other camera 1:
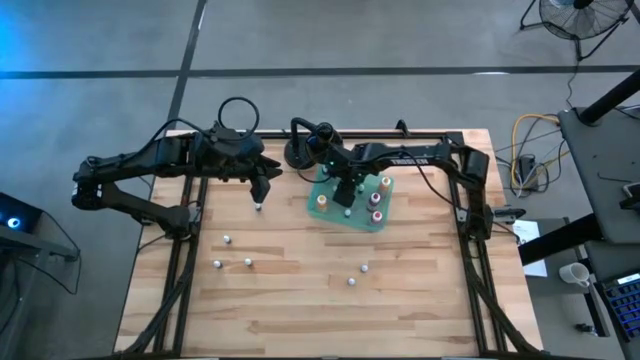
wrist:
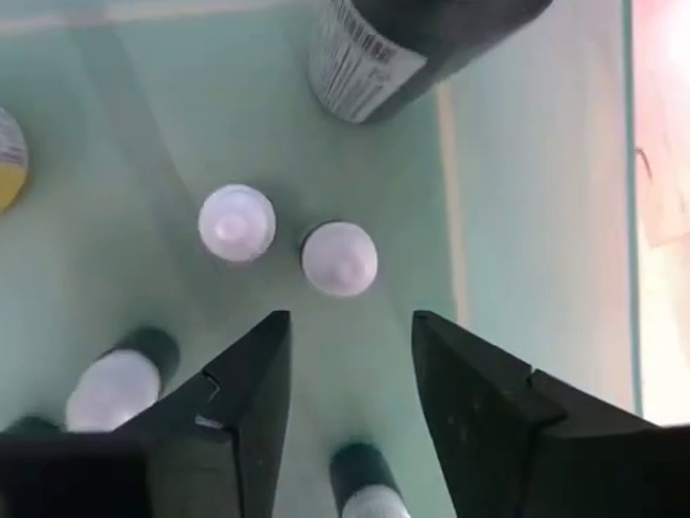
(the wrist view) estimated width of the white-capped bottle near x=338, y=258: 0.02 m
